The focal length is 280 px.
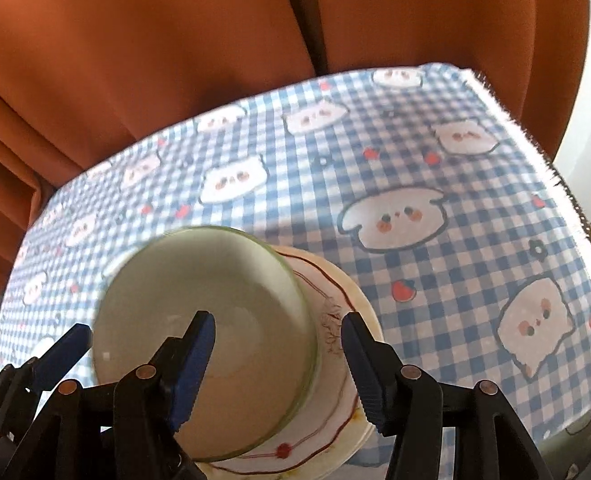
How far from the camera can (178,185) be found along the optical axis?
402 millimetres

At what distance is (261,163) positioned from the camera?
377mm

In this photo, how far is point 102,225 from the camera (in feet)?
1.350

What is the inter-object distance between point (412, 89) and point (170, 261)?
0.458 meters

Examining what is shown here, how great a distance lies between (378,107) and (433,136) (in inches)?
4.15

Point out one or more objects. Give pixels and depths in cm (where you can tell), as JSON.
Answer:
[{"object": "bowl", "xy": [233, 299]}, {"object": "plates", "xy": [337, 407], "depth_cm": 15.8}]

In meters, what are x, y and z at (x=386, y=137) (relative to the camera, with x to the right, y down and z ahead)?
(0.127, -0.141, 0.350)

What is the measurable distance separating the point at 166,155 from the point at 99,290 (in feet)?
0.900

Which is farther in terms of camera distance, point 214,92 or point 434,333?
point 214,92

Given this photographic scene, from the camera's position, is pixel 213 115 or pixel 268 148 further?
pixel 213 115

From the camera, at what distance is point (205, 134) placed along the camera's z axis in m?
0.467

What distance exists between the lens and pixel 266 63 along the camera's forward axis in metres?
0.423

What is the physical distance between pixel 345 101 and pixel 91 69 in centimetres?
48.1

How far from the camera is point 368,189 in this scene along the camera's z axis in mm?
310

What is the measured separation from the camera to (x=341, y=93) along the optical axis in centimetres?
43.0

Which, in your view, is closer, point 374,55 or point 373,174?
point 373,174

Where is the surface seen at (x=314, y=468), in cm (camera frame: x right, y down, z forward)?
(1.6, 15.2, 13.9)

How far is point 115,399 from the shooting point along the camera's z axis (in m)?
0.056
